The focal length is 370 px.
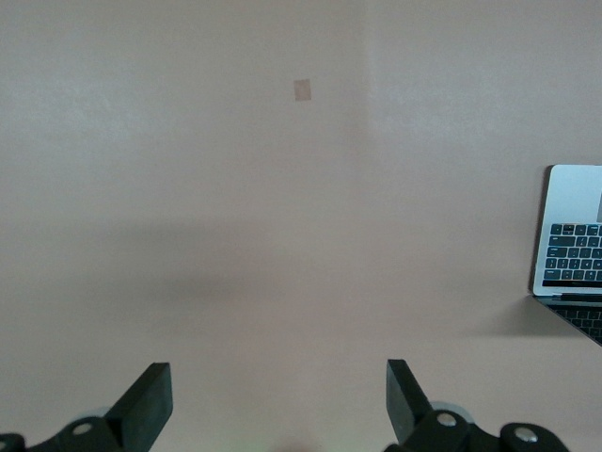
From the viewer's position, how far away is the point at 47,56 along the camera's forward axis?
1.723ft

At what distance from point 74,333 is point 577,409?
87.2cm

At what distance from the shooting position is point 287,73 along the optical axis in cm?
52.8

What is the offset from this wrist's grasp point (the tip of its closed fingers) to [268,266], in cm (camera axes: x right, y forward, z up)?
(-4.6, 41.9, 0.5)

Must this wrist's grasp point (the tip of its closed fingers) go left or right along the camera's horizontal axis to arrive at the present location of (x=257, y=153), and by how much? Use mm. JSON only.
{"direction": "left", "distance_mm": 60}

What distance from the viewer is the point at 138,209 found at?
0.567m

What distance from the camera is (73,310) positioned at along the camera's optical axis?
0.599 metres

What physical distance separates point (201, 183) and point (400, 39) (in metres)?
0.359

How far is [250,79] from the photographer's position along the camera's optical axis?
53.0 cm

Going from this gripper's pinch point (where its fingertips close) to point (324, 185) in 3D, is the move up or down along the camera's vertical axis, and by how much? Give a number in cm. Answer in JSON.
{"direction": "up", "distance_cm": 13.0}

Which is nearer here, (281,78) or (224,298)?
(281,78)

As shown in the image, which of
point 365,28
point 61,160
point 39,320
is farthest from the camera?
point 39,320

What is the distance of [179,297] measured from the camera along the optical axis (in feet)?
1.949

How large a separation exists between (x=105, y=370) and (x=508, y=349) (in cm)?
68.6

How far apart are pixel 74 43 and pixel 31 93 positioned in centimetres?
9.9

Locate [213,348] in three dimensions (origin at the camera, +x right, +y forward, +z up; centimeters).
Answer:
(-15.1, 61.1, -20.0)

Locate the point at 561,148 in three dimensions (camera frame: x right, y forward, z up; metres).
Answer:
(0.389, 0.546, 0.124)

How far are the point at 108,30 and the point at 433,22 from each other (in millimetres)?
464

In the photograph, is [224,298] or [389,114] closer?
[389,114]

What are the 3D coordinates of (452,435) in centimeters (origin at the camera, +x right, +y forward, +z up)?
(4.0, 9.7, -5.5)

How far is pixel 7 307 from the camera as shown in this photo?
59.9 centimetres

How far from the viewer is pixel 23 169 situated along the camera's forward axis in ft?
1.823

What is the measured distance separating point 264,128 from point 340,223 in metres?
0.185

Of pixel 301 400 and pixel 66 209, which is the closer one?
pixel 66 209

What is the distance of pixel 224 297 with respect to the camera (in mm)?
594

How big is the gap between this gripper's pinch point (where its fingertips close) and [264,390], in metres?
0.512

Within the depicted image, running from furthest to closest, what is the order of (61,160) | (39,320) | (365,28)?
(39,320)
(61,160)
(365,28)
